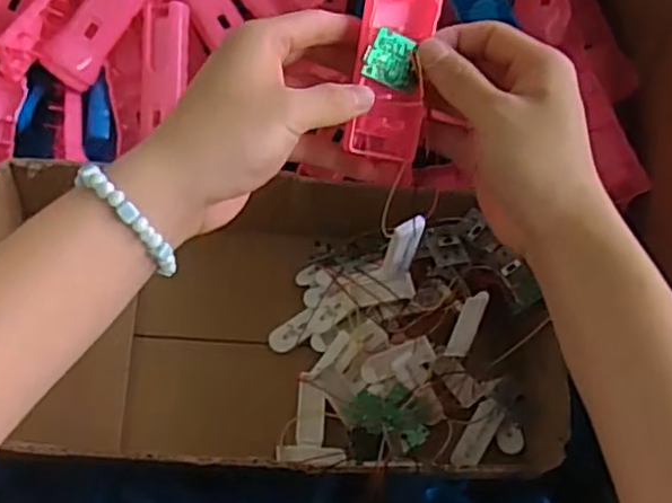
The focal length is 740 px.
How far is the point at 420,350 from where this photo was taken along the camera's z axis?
589 millimetres

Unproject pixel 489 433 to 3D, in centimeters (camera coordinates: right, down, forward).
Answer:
(11.8, 14.0, 57.7)

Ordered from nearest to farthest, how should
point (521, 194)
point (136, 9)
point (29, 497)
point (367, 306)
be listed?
point (521, 194), point (29, 497), point (367, 306), point (136, 9)

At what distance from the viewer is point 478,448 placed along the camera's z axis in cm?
57.4

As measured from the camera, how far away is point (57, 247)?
30.2 centimetres

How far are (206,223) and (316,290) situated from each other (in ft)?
0.865

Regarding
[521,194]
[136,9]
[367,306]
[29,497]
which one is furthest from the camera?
[136,9]

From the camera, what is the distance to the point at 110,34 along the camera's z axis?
0.679 metres

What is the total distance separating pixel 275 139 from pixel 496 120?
0.351 feet

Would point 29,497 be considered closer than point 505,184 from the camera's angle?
No

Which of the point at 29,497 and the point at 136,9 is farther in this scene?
the point at 136,9

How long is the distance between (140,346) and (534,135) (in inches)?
14.29

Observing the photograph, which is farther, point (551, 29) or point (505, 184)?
point (551, 29)

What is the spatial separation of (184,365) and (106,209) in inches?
11.57

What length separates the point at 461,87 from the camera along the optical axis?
0.374 metres

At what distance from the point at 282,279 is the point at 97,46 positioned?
277mm

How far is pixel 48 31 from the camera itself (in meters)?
0.685

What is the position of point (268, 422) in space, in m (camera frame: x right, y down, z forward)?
(-0.052, 0.130, 0.566)

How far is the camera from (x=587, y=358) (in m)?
0.343

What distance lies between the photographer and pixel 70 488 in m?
0.527

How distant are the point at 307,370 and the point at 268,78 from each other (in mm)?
301

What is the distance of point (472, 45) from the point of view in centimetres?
39.6

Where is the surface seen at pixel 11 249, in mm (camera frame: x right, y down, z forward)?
(-132, -1, 298)
